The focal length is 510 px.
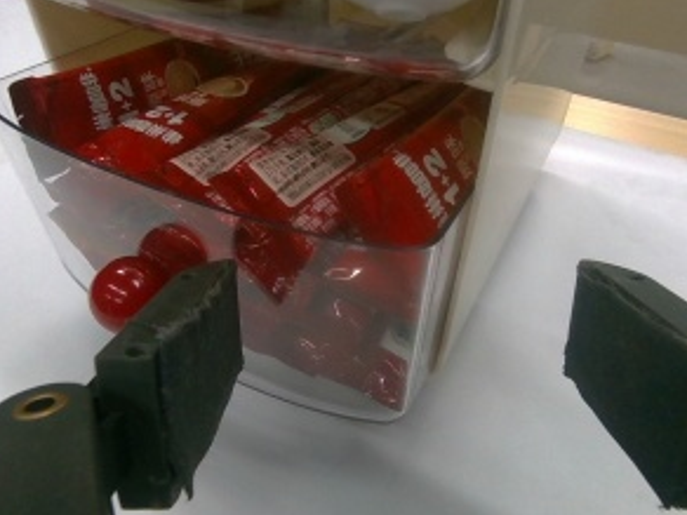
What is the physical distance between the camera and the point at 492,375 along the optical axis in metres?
0.164

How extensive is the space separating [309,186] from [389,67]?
4.3 cm

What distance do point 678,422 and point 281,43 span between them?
3.45 inches

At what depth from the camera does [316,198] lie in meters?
0.123

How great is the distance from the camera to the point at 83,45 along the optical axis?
145 millimetres

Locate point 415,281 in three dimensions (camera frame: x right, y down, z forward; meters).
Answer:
(0.015, 0.005, 0.108)

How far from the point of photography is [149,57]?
0.513 feet

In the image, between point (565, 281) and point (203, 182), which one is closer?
point (203, 182)

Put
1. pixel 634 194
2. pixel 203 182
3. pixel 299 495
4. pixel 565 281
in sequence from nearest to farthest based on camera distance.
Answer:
pixel 203 182, pixel 299 495, pixel 565 281, pixel 634 194

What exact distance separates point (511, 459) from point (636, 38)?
60.05 inches

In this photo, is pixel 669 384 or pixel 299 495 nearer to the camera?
pixel 669 384

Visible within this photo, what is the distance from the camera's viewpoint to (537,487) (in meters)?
0.138

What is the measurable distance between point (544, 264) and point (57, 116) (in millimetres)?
175

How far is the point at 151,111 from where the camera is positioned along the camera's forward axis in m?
0.149

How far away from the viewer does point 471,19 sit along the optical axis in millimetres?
87

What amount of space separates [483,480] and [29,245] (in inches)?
7.54

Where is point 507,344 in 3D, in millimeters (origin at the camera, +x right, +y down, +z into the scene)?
(56, 30, 173)

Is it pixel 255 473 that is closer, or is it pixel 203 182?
pixel 203 182

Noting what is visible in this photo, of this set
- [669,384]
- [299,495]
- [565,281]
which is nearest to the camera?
[669,384]

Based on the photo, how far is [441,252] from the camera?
0.106m

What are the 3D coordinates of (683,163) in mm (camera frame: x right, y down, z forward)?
(177, -49, 258)

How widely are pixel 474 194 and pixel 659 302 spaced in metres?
0.038

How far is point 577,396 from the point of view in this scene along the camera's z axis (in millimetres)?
159
